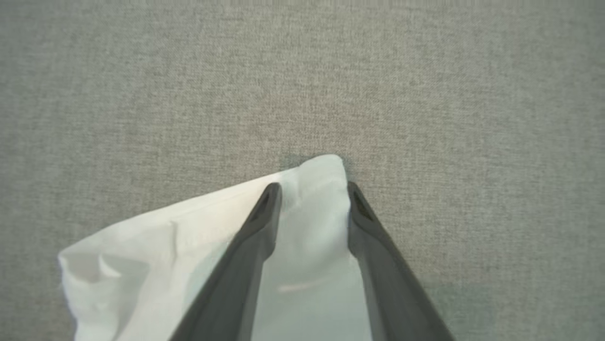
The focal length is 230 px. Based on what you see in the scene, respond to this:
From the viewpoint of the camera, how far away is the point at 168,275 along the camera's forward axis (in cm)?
10.3

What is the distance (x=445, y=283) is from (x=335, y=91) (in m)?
0.105

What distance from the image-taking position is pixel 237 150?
0.108 meters

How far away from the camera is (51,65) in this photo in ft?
0.357

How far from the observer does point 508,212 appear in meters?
0.113

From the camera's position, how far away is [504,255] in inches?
4.39

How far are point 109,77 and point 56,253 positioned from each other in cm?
8.6

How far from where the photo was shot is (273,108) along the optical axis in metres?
0.110

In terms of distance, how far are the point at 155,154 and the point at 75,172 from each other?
0.039m

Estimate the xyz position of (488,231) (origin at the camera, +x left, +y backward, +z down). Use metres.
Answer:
(-0.091, -0.111, 0.030)

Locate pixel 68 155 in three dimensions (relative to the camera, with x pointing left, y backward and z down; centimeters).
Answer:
(11.0, -10.5, -0.6)

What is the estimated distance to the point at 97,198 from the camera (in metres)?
0.104

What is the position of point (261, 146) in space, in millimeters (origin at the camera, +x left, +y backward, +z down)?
(19, -108, -10)

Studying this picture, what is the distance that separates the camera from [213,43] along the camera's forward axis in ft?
0.370

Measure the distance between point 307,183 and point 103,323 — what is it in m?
0.109

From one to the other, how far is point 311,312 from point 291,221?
44 mm

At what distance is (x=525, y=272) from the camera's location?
0.112 metres
